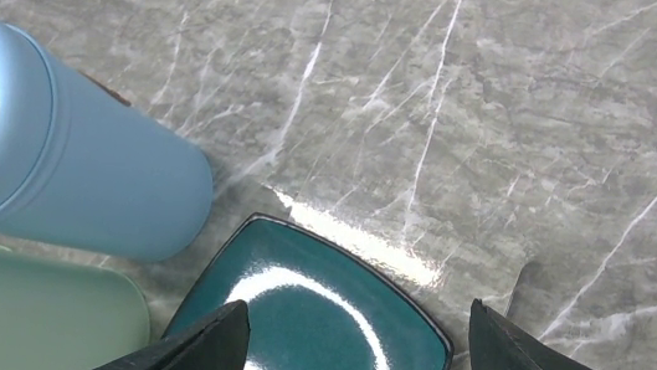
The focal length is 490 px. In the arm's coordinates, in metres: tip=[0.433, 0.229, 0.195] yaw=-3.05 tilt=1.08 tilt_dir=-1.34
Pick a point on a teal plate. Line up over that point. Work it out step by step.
Teal plate: pixel (348, 364)
Going straight down, the gripper lands at: (431, 331)
Offset right in the picture: about -0.054 m
Offset up in the picture: about -0.021 m
Picture right, in the arm's axes = (cos(yaw), sin(yaw)) = (cos(-3.05), sin(-3.05)) = (-0.996, -0.091)
Picture up, in the arm's axes = (-sin(yaw), cos(yaw)) = (0.091, -0.996)
Move = offset right * picture right + offset up * picture up = -0.054 * (-0.996, -0.091) + (-0.021) * (0.091, -0.996) = (0.052, 0.026) m
Goal = tip + move = (0.433, 0.229) + (0.052, 0.026) = (0.485, 0.255) m
Distance to move = sqrt(0.052^2 + 0.026^2) = 0.058 m
Already lined up (within 0.02 m)? 0.058 >= 0.02, so no
